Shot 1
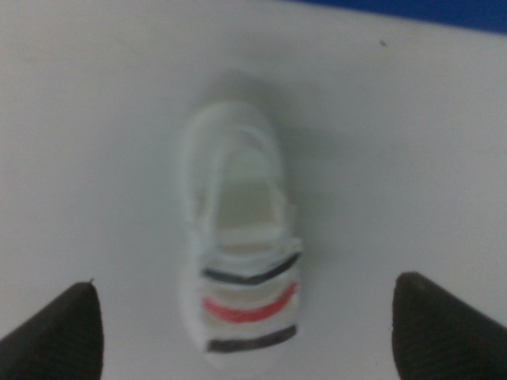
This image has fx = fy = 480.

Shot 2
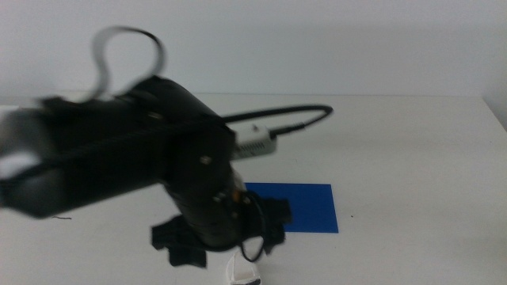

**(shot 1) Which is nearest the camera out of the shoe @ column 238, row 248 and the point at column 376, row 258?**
The shoe @ column 238, row 248

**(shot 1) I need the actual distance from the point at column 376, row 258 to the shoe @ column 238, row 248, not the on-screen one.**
Around 8.0 cm

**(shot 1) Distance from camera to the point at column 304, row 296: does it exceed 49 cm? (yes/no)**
No

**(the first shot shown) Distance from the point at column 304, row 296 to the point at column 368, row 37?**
Around 12.8 cm

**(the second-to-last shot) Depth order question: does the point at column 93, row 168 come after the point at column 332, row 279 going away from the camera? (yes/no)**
No

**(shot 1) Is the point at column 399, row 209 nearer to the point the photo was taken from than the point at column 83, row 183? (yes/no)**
No

